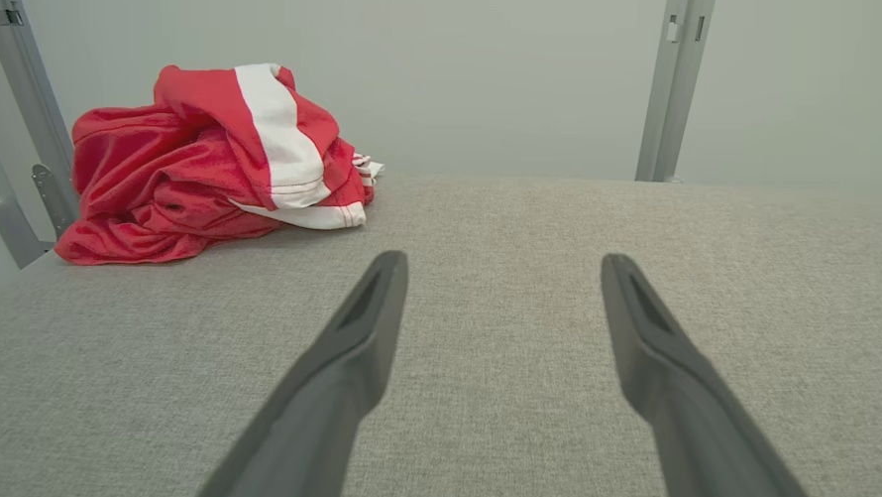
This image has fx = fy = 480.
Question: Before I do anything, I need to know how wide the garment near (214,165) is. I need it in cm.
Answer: 13.0 cm

